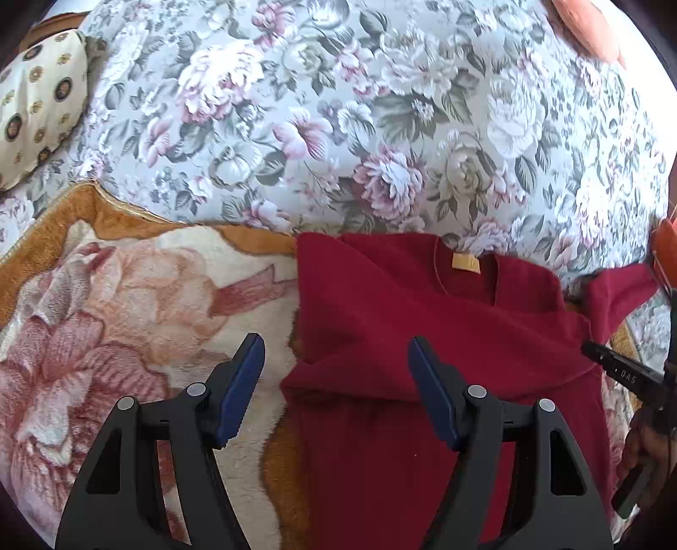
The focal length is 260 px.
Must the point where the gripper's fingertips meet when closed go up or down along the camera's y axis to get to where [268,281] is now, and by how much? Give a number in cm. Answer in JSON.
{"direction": "up", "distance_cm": 3.1}

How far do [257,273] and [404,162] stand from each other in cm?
19.6

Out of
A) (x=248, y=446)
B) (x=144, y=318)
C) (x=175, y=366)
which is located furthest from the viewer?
(x=144, y=318)

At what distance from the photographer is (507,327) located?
0.780 ft

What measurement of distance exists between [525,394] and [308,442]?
0.624 ft

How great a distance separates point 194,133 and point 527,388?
451mm

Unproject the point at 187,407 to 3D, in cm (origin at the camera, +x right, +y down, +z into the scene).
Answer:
(-4.5, 4.0, 6.4)

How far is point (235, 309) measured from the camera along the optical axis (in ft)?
0.699

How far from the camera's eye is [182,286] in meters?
0.216

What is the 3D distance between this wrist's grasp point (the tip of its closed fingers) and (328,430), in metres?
0.064

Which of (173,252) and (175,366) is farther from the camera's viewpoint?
(173,252)

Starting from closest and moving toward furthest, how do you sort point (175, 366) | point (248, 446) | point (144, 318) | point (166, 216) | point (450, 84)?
point (248, 446) → point (175, 366) → point (144, 318) → point (450, 84) → point (166, 216)

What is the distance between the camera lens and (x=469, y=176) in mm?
264

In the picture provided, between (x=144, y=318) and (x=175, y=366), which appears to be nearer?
(x=175, y=366)

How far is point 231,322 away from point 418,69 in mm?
342

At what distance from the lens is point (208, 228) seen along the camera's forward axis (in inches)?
10.35

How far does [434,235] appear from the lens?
290 millimetres

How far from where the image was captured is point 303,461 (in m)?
0.136

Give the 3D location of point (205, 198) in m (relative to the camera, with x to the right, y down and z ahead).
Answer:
(-0.162, -0.099, 0.286)

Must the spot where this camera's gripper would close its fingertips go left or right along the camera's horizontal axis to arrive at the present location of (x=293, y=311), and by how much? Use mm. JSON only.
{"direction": "left", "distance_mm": 37}

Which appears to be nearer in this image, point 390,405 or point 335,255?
point 390,405

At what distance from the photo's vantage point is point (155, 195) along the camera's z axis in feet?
0.924

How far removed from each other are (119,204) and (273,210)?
9.87 inches

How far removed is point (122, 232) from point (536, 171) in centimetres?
58.0

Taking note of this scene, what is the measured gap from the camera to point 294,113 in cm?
24.7

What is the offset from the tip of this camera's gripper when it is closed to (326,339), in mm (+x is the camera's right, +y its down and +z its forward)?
(-6, 7, 43)

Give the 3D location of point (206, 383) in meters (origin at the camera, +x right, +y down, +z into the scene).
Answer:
(-0.045, 0.037, 0.077)
